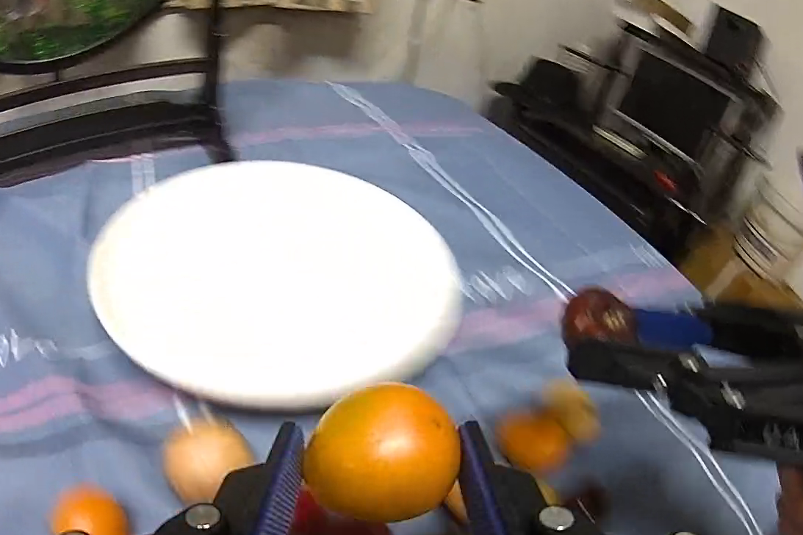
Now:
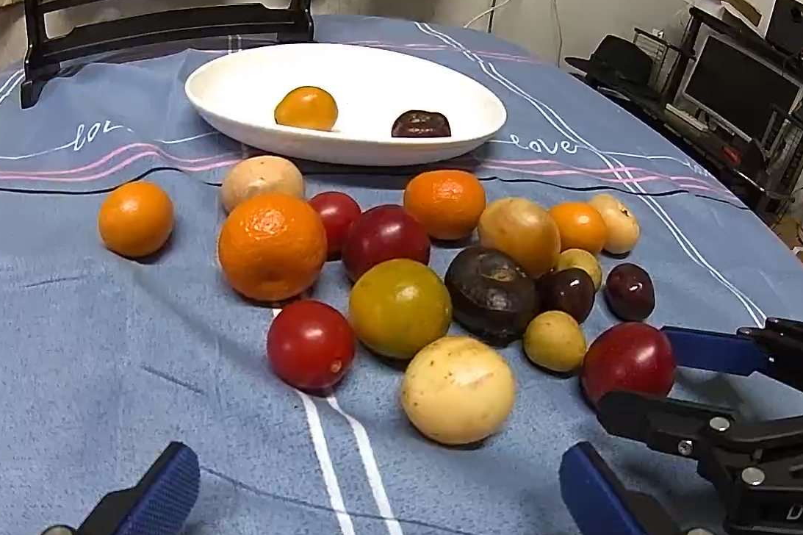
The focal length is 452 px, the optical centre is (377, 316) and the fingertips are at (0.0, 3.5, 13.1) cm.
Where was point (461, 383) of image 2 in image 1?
out of view
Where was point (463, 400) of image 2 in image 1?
out of view
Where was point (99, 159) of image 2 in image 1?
[17, 393]
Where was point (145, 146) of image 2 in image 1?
[63, 386]
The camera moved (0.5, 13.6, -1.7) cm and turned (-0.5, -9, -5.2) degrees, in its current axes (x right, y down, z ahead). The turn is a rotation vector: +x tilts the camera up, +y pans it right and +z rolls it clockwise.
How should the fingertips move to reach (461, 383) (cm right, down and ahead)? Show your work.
Match in image 1: out of view, so can't triangulate
Depth by eye ≈ 13.9 cm
Right of the camera = (x - centre x) * depth / focal length = (461 - 377) * 13.9 / 452 = 2.6 cm
Down from the camera = (y - centre y) * depth / focal length = (383 - 316) * 13.9 / 452 = 2.1 cm
Offset = (right, down, depth) - fingertips = (2.6, 2.1, 13.9) - (0.0, 3.5, 13.1) = (2.6, -1.4, 0.8) cm
Is that point where the fingertips would close? maybe
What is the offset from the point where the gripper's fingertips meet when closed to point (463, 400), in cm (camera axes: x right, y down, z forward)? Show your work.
Match in image 1: out of view, so can't triangulate
Depth by eye ≈ 13.8 cm
Right of the camera ≈ 2.7 cm
Down from the camera ≈ 2.7 cm
Offset = (right, down, depth) - fingertips = (2.7, 2.7, 13.8) - (0.0, 3.5, 13.1) = (2.7, -0.8, 0.7) cm
Is that point where the fingertips would close? maybe
